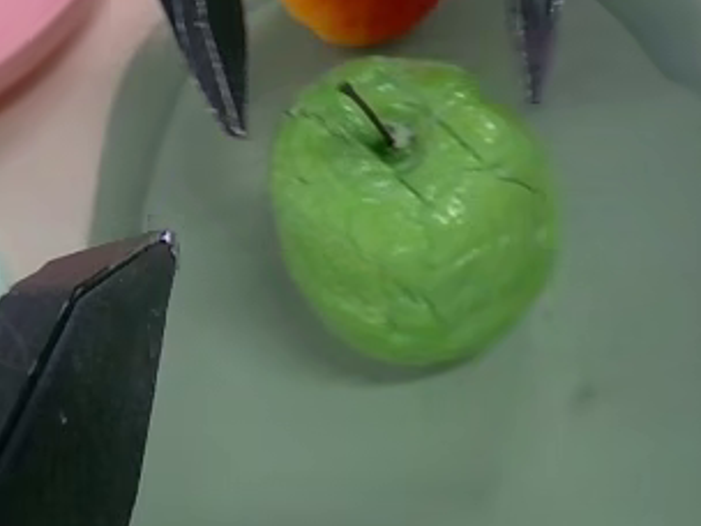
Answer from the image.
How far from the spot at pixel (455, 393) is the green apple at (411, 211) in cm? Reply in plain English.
Measured in 3D, the distance from the green apple at (411, 211) to the spot at pixel (455, 393) is 6.0 centimetres.
